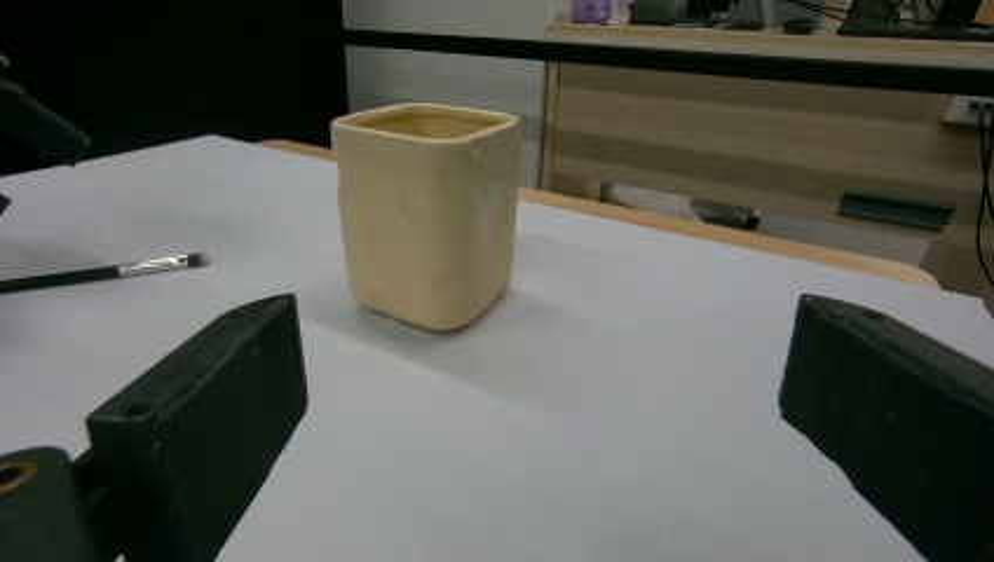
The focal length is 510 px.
<question>narrower than 4.1 centimetres, the cup?</question>
<answer>no</answer>
<question>What is the depth value of the cup? No need to be exact. Spell it out.</question>
<answer>twenty-three centimetres</answer>
